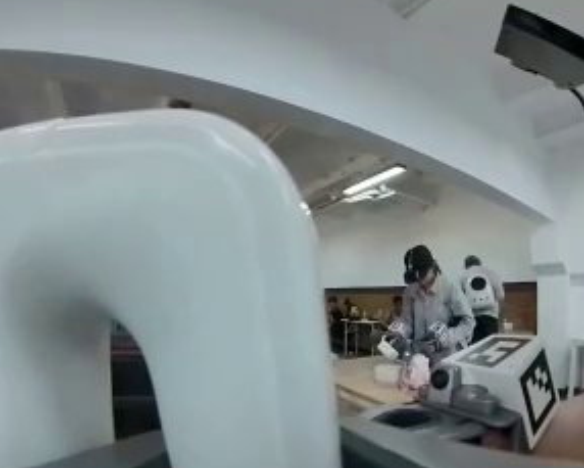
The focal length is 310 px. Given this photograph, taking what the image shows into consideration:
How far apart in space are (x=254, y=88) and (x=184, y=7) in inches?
22.79

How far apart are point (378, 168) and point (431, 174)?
2410 mm

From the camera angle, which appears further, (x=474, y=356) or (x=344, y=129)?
(x=344, y=129)

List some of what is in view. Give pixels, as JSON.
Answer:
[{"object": "handle", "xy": [217, 360]}]

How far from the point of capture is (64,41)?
3.389ft

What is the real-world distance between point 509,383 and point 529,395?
0.02 m

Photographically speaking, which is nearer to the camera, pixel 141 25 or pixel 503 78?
pixel 141 25

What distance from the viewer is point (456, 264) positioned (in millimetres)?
4571

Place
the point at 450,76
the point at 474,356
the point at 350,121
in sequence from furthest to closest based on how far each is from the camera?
the point at 450,76 → the point at 350,121 → the point at 474,356

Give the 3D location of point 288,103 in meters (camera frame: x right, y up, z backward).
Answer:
(-0.009, 0.672, -1.540)

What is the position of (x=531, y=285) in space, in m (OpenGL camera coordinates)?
(3.154, -0.592, -3.506)

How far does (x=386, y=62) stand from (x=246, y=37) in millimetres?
1066

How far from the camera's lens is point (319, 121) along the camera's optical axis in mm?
1699

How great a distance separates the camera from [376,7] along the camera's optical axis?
2.11 meters

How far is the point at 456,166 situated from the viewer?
88.04 inches

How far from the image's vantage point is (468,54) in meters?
2.65

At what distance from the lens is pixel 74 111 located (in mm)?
3601

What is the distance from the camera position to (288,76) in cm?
157.6
